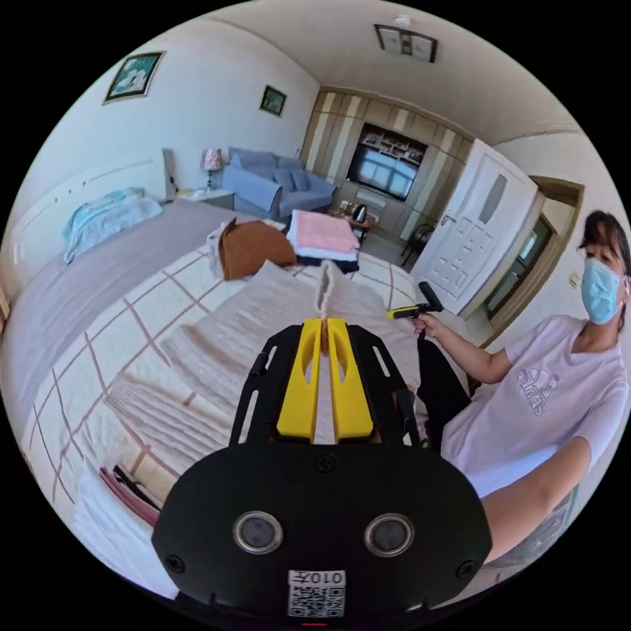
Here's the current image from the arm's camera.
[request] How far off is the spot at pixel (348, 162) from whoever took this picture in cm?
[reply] 295.5 cm
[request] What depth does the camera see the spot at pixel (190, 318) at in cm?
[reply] 47.5 cm
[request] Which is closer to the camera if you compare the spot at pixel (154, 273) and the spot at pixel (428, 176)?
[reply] the spot at pixel (154, 273)
